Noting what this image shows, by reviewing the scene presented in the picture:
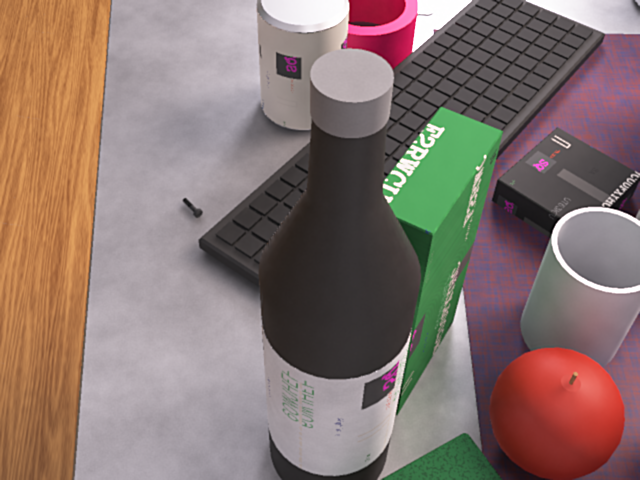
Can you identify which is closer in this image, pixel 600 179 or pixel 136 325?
pixel 136 325

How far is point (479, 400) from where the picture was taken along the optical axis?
0.544 m

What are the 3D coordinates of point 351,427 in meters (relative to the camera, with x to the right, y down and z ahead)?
(0.016, 0.098, 0.424)

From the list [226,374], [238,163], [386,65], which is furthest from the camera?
[238,163]

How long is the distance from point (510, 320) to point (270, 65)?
280 millimetres

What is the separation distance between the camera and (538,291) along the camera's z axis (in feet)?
1.766

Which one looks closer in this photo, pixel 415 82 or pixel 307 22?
pixel 307 22

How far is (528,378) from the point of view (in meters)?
0.478

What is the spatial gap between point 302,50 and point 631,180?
0.279m

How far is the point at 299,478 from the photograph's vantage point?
48.3cm

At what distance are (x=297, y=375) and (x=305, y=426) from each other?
4.9 centimetres

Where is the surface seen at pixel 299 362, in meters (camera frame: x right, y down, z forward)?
(-0.010, 0.057, 0.381)

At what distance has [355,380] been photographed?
0.386m

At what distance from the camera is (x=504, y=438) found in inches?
19.05

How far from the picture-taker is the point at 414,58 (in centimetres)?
74.8

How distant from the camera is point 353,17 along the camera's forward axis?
809 millimetres

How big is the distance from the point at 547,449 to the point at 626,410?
0.351ft
